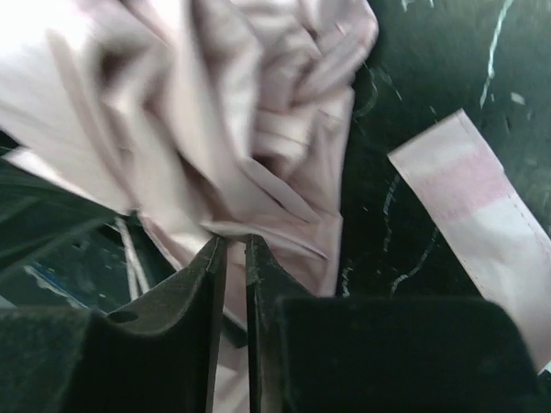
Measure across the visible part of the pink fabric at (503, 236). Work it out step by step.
True size: about 2.9 cm
Opposite edges: (462, 264), (533, 216)
Size in the image = sqrt((533 - 462)^2 + (264 - 216)^2) = 86 px
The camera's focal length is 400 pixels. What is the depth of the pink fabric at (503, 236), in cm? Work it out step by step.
Distance from the camera = focal length * true size / size in the image = 400 * 2.9 / 86 = 13.5 cm
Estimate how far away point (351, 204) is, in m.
0.168
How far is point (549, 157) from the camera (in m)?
0.130
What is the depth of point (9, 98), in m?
0.118
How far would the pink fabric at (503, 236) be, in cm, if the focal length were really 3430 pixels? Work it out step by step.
Distance from the camera = focal length * true size / size in the image = 3430 * 2.9 / 86 = 115.7 cm
